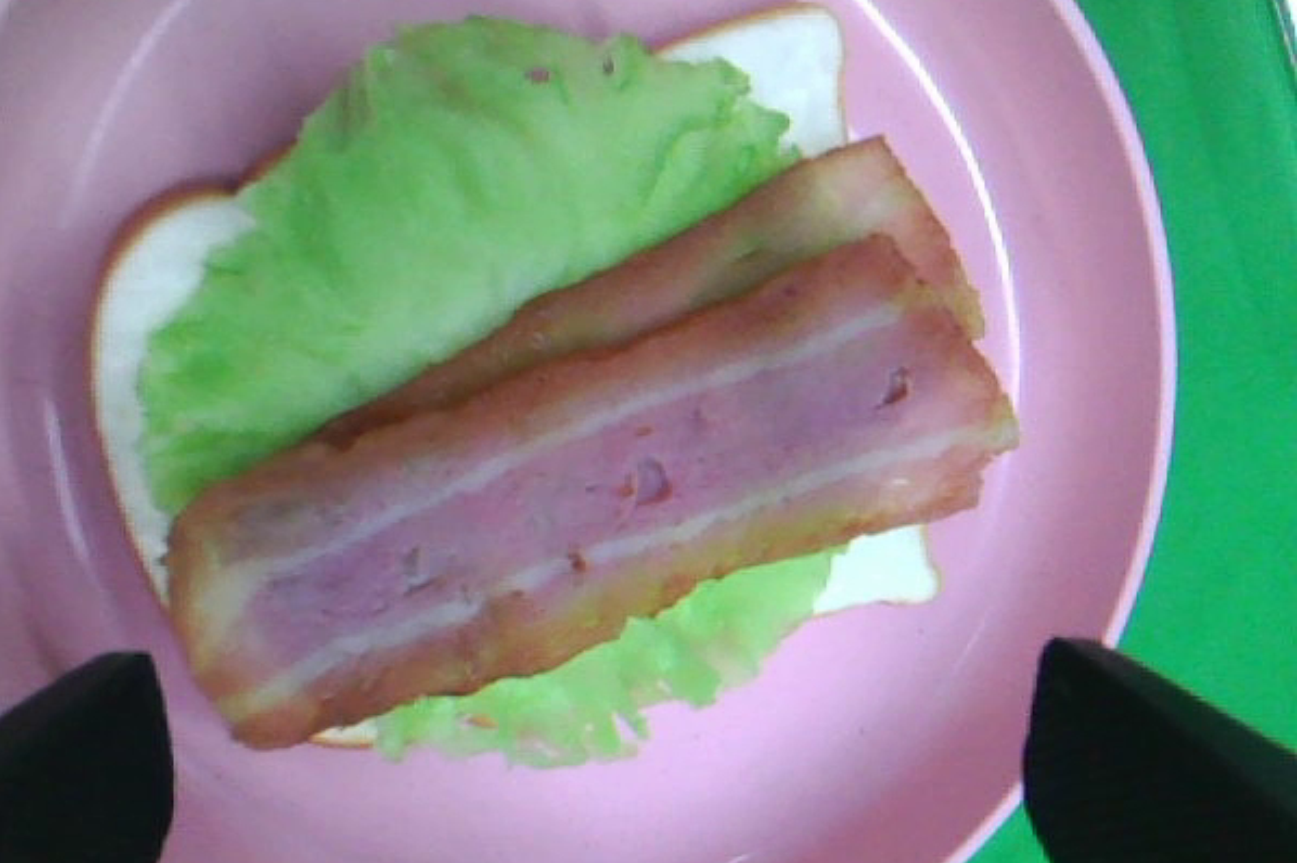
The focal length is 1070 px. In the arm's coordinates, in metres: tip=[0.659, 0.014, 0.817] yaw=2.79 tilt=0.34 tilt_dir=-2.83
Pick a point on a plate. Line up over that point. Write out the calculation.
Plate: at (784, 818)
Spot straight below the gripper: (507, 593)
Gap right in the image ≈ 0.060 m
Gap up in the image ≈ -0.055 m
Image right, in the arm's axes = (cos(yaw), sin(yaw)) = (cos(2.79), sin(2.79)) = (-0.939, 0.344)
Image up, in the arm's axes = (-sin(yaw), cos(yaw)) = (-0.344, -0.939)
Move = gap right · image right + gap up · image up = 0.060 · (-0.939, 0.344) + (-0.055) · (-0.344, -0.939) = (-0.037, 0.072) m
New position = tip + move = (0.659, 0.014) + (-0.037, 0.072) = (0.622, 0.086) m
Distance to move = √((-0.037)² + 0.072²) = 0.081 m
Lined up before moving (within 0.02 m)? 0.081 ≥ 0.02, so no
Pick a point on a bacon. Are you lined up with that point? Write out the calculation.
Bacon: at (445, 554)
Spot straight below the gripper: (507, 593)
Gap right in the image ≈ -0.010 m
Gap up in the image ≈ 0.007 m
Image right, in the arm's axes = (cos(yaw), sin(yaw)) = (cos(2.79), sin(2.79)) = (-0.939, 0.344)
Image up, in the arm's axes = (-sin(yaw), cos(yaw)) = (-0.344, -0.939)
Move = gap right · image right + gap up · image up = -0.010 · (-0.939, 0.344) + 0.007 · (-0.344, -0.939) = (0.007, -0.010) m
New position = tip + move = (0.659, 0.014) + (0.007, -0.010) = (0.666, 0.004) m
Distance to move = √(0.007² + (-0.010)²) = 0.012 m
Lined up (within 0.02 m)? 0.012 < 0.02, so yes
